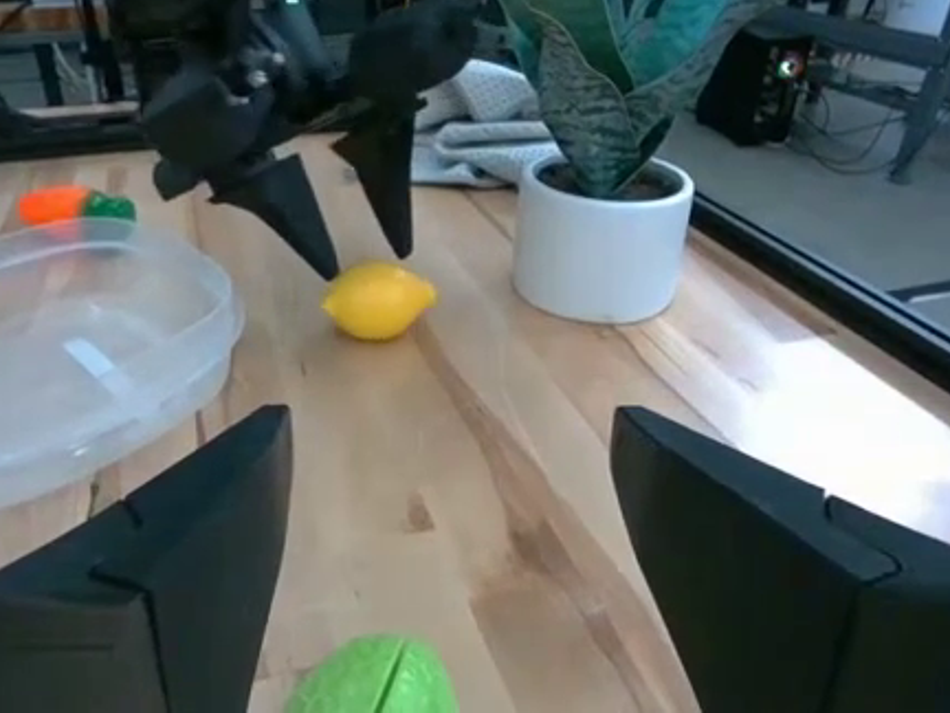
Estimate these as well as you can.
[request] will need to grip the lemon located at (379, 300), how wide is it
[reply] approx. 4.8 cm
[request] How far back from the lens is the lemon located at (379, 300)?
[reply] approx. 37.6 cm
